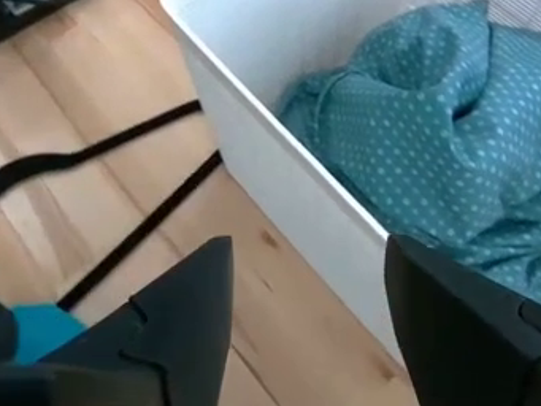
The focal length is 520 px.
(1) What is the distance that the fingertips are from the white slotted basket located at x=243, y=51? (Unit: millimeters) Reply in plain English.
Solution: Distance from the claw tips to the white slotted basket located at x=243, y=51 is estimated at 319 millimeters.
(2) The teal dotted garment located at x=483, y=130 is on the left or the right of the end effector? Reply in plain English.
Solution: Relative to the end effector, the teal dotted garment located at x=483, y=130 falls on the right.
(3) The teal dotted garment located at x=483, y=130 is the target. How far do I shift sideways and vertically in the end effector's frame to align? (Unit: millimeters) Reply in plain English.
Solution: To center the teal dotted garment located at x=483, y=130 on the tool axis, the gripper moves 105 millimeters right and 22 millimeters down.
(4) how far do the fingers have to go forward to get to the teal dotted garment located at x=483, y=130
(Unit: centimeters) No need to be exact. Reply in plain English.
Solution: The approach-axis offset between the TCP and the teal dotted garment located at x=483, y=130 is 18 centimeters.
